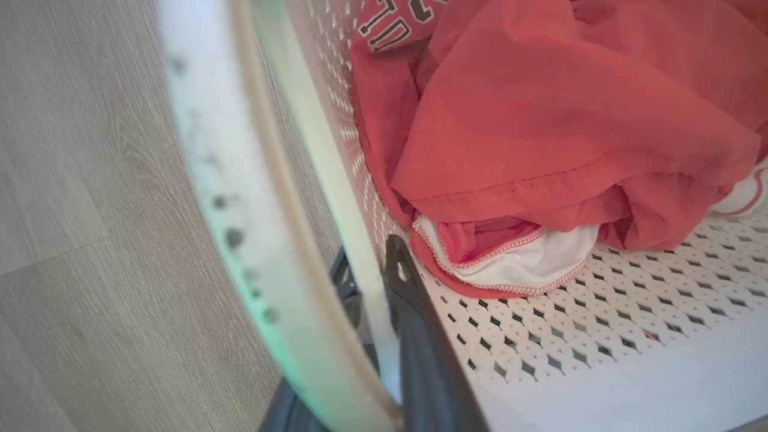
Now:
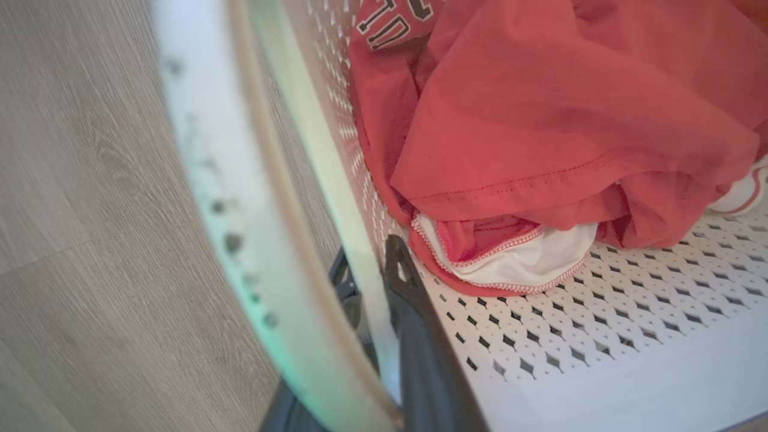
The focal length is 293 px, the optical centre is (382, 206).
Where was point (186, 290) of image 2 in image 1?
[196, 288]
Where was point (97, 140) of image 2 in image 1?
[124, 143]
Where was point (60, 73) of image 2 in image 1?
[95, 83]
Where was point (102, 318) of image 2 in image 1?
[113, 314]
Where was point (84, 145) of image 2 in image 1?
[112, 148]
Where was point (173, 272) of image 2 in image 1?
[184, 270]
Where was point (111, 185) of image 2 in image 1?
[134, 186]
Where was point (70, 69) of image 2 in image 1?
[105, 80]
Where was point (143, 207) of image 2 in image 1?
[161, 207]
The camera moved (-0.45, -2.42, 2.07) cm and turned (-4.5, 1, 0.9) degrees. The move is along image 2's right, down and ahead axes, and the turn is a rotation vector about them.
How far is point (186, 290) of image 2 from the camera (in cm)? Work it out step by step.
Match in image 1: (196, 288)
Lens distortion: small
Without the rotation = (196, 288) rotated by (4.5, -1, -0.9) degrees = (194, 267)
Parallax in y = 267 - 290 = -23 px
Pixels from centre = 267 - 206 = 61 px
Depth = (focal length · move down - pixels from centre · move ahead) / parallax = (293 · (-2.42) - 61 · 2.07) / (-23) = (-709.06 - 126.27) / (-23) = -835.33 / (-23) = 36.3 cm
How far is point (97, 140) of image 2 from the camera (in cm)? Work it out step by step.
Match in image 1: (124, 143)
Lens distortion: too large to triangulate
Depth by eye ≈ 31.3 cm
